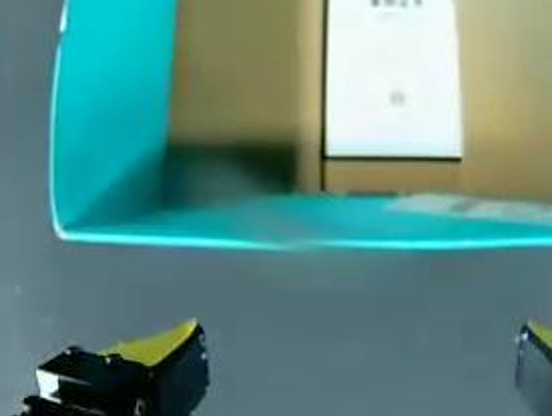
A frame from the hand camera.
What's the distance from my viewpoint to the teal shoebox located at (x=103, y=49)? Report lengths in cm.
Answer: Close to 26 cm.
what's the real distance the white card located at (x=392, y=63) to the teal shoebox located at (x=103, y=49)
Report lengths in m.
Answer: ~0.23 m
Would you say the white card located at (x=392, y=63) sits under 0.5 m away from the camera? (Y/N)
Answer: Y
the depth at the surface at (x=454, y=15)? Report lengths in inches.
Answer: I'd say 12 in.
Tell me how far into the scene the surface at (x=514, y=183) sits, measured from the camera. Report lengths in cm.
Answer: Somewhere near 31 cm.
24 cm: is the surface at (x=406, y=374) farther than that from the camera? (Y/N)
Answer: Y
